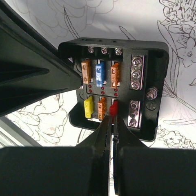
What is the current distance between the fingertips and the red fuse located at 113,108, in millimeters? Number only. 12
